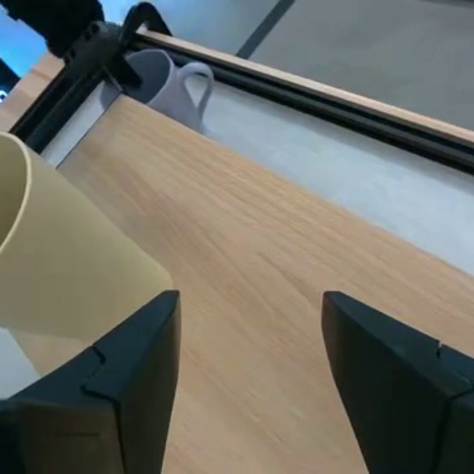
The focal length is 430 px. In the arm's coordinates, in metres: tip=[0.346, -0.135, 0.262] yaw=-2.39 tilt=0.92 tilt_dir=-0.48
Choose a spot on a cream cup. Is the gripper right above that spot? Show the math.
Cream cup: pixel (1, 250)
Spot straight below the gripper: (344, 383)
Gap right in the image ≈ -0.089 m
Gap up in the image ≈ 0.030 m
Image right, in the arm's axes = (cos(yaw), sin(yaw)) = (cos(-2.39), sin(-2.39)) = (-0.731, -0.683)
Image up, in the arm's axes = (-sin(yaw), cos(yaw)) = (0.683, -0.731)
Move = gap right · image right + gap up · image up = -0.089 · (-0.731, -0.683) + 0.030 · (0.683, -0.731) = (0.086, 0.039) m
Target = tip + move = (0.346, -0.135) + (0.086, 0.039) = (0.432, -0.096) m
Length of the move = √(0.086² + 0.039²) = 0.094 m
Lined up (within 0.02 m)? 0.094 ≥ 0.02, so no
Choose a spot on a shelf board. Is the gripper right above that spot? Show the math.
Shelf board: pixel (329, 237)
Spot straight below the gripper: (344, 383)
Gap right in the image ≈ 0.002 m
Gap up in the image ≈ 0.079 m
Image right, in the arm's axes = (cos(yaw), sin(yaw)) = (cos(-2.39), sin(-2.39)) = (-0.731, -0.683)
Image up, in the arm's axes = (-sin(yaw), cos(yaw)) = (0.683, -0.731)
Move = gap right · image right + gap up · image up = 0.002 · (-0.731, -0.683) + 0.079 · (0.683, -0.731) = (0.052, -0.059) m
Target = tip + move = (0.346, -0.135) + (0.052, -0.059) = (0.398, -0.194) m
Length of the move = √(0.052² + (-0.059)²) = 0.079 m
Lined up (within 0.02 m)? 0.079 ≥ 0.02, so no
